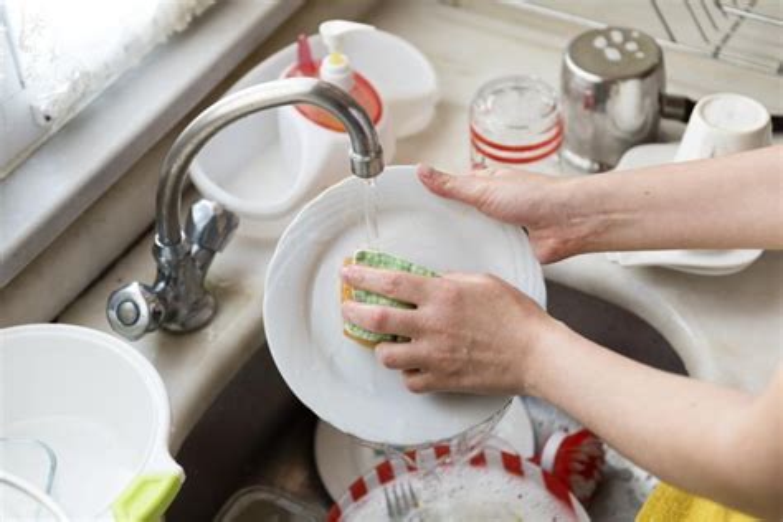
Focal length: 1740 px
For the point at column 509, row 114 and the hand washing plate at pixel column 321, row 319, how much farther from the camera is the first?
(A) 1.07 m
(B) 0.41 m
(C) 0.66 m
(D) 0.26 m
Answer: D
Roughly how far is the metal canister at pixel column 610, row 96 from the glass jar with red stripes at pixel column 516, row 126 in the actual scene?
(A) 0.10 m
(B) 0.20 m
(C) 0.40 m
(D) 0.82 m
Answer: A
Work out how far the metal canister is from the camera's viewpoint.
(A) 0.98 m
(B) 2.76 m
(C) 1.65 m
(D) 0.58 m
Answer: C
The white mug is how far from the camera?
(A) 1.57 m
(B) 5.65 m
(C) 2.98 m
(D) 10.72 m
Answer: A
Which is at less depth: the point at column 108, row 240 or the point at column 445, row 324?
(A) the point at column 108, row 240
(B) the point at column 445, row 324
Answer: B
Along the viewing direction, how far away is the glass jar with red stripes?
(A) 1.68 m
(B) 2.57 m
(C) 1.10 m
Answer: A
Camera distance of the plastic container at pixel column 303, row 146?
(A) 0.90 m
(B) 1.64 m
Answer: B
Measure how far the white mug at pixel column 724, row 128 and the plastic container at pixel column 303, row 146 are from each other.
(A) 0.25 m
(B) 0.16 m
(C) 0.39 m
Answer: C
